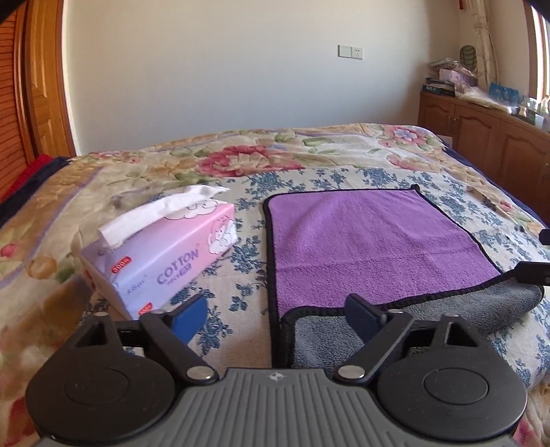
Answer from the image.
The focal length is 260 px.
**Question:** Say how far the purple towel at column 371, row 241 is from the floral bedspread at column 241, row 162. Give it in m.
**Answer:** Roughly 0.41 meters

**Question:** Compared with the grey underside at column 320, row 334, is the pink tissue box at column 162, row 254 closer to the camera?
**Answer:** No

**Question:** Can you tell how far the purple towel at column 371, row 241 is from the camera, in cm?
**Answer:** Roughly 27 centimeters

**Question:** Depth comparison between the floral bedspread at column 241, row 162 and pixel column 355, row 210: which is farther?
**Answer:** The floral bedspread at column 241, row 162

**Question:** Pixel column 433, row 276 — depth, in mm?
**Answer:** Roughly 216 millimeters

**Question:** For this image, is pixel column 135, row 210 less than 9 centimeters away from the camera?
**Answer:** No

